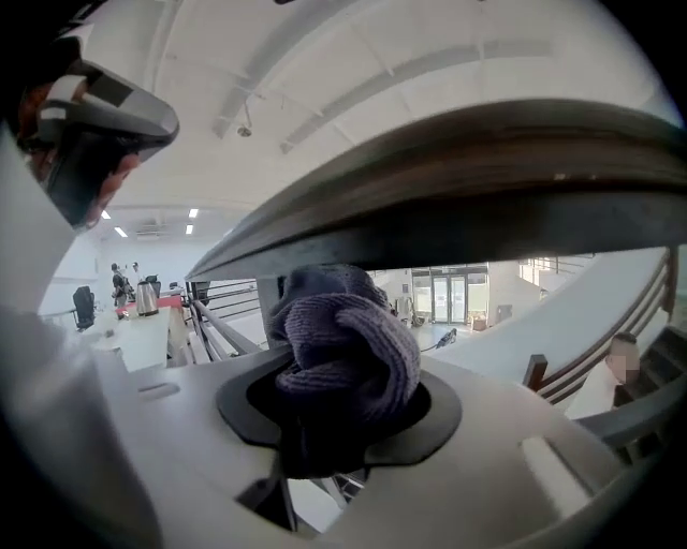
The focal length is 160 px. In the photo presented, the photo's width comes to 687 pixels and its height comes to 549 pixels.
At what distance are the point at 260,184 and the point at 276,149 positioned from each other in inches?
29.62

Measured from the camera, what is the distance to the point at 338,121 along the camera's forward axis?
1.993 m

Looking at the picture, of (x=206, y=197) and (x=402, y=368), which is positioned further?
(x=206, y=197)

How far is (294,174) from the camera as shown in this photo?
292.3cm

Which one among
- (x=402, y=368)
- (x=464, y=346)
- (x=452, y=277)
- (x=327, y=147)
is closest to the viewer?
(x=402, y=368)

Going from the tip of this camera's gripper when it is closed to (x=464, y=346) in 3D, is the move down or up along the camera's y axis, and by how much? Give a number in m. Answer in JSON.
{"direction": "down", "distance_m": 0.521}

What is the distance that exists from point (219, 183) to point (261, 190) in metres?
0.698

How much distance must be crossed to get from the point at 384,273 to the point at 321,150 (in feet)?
14.523

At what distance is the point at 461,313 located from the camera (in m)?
4.883

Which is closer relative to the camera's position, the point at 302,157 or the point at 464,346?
the point at 464,346

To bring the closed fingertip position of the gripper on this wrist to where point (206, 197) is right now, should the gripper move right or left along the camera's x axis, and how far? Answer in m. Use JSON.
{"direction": "left", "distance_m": 1.876}

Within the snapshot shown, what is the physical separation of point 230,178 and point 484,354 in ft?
11.763

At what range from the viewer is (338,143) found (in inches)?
99.35

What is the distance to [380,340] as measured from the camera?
0.105 metres

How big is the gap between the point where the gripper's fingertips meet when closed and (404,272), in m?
6.255

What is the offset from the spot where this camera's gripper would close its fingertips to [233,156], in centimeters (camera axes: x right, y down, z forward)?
(-169.8, -186.2, 184.7)

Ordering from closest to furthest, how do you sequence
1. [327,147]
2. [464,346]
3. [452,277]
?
[464,346], [327,147], [452,277]

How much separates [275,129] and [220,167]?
3.379ft

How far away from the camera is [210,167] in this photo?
5.678ft

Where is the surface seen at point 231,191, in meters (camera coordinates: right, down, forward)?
(-1.668, -1.201, 2.030)

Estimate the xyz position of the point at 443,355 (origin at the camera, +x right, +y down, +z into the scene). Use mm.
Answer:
(807, 672, 1084)

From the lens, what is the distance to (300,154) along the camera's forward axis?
270.6 centimetres

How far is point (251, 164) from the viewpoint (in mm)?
2221

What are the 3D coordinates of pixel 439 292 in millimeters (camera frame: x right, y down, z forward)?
(3495, 763, 5311)

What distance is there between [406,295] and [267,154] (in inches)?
234.28

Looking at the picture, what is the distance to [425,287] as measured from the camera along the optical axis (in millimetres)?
5579
